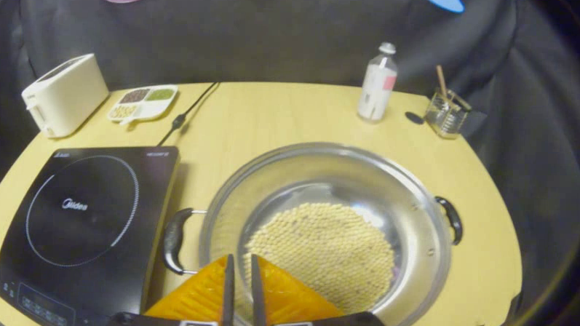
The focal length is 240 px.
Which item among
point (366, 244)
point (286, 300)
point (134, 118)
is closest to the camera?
point (286, 300)

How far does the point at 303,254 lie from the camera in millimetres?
277

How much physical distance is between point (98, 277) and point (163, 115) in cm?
41.4

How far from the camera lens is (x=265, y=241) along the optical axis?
283 millimetres

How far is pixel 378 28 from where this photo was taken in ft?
1.594

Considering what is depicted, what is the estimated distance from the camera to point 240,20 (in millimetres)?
457

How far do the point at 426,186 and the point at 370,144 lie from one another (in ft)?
0.491

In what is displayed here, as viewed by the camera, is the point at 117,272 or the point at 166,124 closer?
the point at 117,272

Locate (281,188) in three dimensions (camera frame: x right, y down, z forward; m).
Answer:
(-0.010, 0.040, 0.314)

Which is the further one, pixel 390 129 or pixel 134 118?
pixel 390 129

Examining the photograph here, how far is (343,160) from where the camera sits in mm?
319

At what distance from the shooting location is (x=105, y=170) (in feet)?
0.876

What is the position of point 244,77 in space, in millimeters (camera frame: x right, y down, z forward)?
(-117, -269, 598)

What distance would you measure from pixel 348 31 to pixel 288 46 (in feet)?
0.551

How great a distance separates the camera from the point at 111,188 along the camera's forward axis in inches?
9.85

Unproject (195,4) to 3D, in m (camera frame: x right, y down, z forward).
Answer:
(-0.199, -0.430, 0.398)

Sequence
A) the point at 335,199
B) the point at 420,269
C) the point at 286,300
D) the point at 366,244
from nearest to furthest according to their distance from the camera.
the point at 286,300 → the point at 420,269 → the point at 366,244 → the point at 335,199

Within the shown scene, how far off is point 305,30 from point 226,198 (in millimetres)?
499

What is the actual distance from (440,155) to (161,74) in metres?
0.754

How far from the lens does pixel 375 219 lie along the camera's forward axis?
318mm

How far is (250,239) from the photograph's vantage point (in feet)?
0.914

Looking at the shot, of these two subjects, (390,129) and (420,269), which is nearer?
(420,269)

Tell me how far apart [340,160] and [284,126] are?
0.629 ft
